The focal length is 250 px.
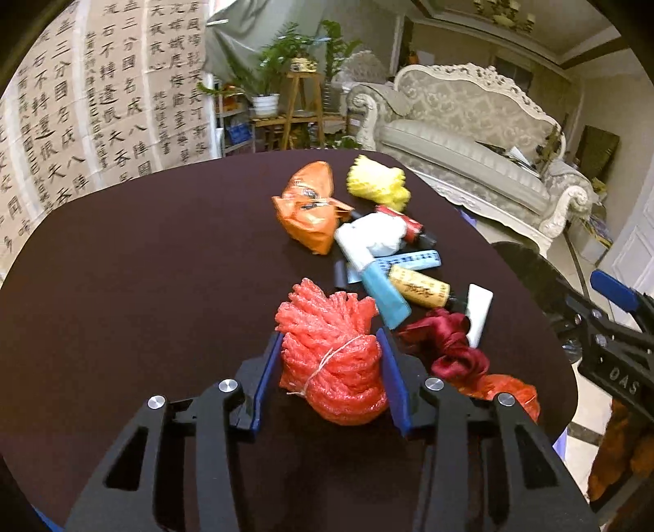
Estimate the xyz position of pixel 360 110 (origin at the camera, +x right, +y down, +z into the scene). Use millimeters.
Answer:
(211, -1173, 1498)

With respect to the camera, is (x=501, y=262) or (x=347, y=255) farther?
(x=501, y=262)

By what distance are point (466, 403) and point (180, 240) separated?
26.4 cm

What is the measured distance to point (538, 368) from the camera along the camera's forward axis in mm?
155

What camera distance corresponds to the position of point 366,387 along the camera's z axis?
0.100 metres

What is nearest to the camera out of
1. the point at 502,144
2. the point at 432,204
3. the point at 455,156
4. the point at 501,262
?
the point at 501,262

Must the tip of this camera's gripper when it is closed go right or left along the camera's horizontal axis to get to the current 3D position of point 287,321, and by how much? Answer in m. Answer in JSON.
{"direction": "left", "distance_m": 0.020}

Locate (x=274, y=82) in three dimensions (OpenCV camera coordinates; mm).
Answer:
(-315, -1085, 1079)

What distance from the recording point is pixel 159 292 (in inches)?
6.92

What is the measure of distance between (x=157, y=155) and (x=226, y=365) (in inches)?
43.98

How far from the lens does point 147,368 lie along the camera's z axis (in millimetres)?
131

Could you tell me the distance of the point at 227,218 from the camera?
253 mm

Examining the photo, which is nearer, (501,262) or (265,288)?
(265,288)

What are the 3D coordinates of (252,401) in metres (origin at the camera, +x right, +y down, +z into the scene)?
(-0.025, 0.040, 0.071)

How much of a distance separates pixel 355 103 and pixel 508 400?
1.891 metres

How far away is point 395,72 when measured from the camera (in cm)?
311.9

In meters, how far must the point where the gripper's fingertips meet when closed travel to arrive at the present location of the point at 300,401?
0.043

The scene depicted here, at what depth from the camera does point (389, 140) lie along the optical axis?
1.508m

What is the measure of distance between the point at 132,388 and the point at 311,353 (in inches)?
5.27

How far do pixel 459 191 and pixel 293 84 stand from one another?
1.224m

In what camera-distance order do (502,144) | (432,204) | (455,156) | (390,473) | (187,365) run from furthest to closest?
(502,144), (455,156), (432,204), (187,365), (390,473)

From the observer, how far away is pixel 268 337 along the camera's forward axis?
0.534 feet

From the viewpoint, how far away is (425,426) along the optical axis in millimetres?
62

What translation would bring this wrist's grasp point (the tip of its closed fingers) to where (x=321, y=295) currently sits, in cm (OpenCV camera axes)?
(-0.5, -2.4, 0.4)

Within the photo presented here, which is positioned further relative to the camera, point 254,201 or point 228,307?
point 254,201

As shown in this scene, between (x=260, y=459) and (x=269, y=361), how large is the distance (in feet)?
0.229

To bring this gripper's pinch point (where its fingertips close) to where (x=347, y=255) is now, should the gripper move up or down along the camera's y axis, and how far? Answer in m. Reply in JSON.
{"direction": "up", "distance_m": 0.051}
